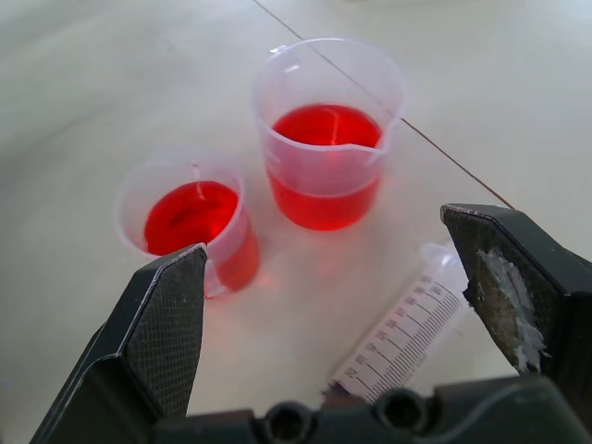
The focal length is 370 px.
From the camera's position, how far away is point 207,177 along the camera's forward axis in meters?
0.239

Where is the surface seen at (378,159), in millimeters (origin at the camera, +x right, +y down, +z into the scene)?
(54, -39, 226)

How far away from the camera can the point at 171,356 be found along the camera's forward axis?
0.237ft

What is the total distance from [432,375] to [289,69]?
21.5cm

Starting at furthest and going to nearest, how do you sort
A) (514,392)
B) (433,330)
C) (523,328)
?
1. (433,330)
2. (523,328)
3. (514,392)

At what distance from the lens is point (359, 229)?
0.922 ft

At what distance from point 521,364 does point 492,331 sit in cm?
1.1

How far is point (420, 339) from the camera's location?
0.775 feet

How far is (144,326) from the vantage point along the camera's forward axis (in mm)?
65

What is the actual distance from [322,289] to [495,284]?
18.6 cm

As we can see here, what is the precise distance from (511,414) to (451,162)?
298mm

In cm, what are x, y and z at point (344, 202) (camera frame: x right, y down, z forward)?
(3.6, -1.3, 24.8)

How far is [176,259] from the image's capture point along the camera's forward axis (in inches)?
3.33

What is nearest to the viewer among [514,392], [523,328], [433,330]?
[514,392]

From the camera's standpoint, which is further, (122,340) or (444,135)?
(444,135)

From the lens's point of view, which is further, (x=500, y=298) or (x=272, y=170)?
(x=272, y=170)

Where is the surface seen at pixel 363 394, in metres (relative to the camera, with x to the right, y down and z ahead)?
(0.044, 0.105, 0.221)

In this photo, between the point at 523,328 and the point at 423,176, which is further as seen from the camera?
the point at 423,176

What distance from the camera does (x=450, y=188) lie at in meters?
0.298

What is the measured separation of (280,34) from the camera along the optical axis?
402 mm

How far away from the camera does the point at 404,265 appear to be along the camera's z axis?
26.5 cm

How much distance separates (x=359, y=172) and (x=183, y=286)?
16.0 cm

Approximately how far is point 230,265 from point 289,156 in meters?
0.075
